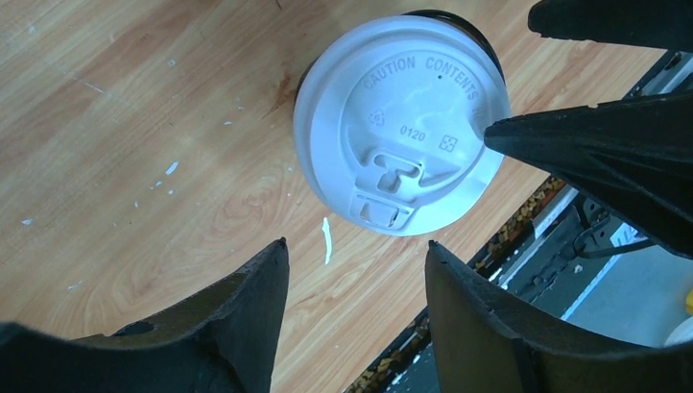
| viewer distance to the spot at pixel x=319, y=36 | 241 mm |
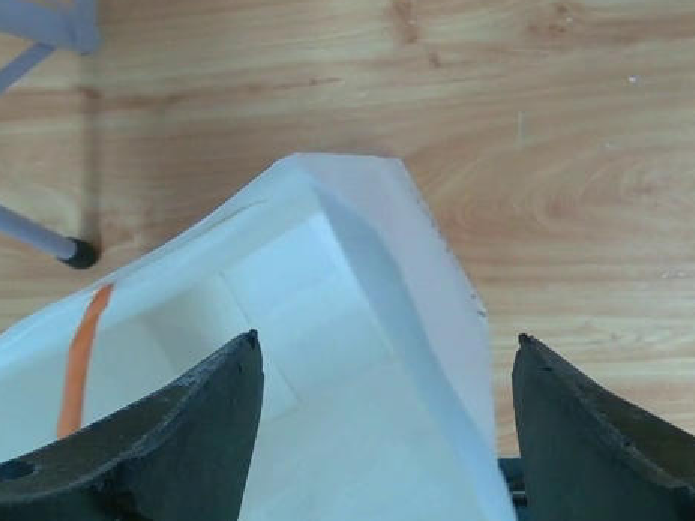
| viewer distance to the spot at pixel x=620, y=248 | 387 mm |
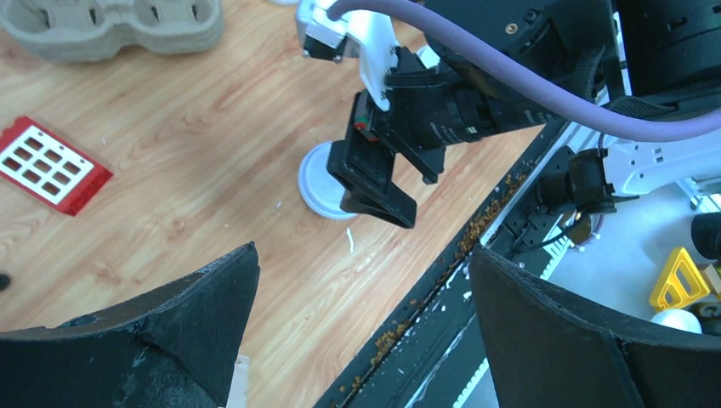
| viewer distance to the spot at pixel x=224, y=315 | 110 mm |
